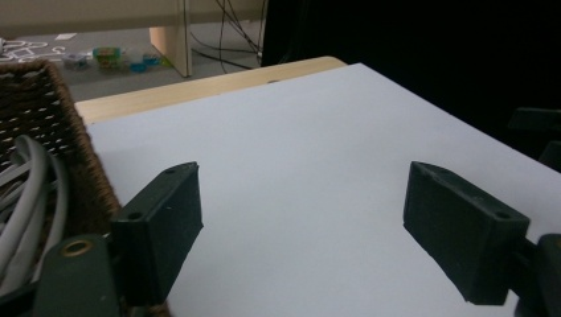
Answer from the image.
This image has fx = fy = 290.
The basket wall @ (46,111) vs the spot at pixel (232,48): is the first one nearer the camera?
Yes
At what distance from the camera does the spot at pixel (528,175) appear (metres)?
About 0.48 metres
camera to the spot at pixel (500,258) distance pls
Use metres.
About 0.07 metres
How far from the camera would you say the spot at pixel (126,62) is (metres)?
About 1.81 metres
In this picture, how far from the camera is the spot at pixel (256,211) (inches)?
About 13 inches
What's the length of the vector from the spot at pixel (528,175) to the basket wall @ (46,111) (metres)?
About 0.69 metres
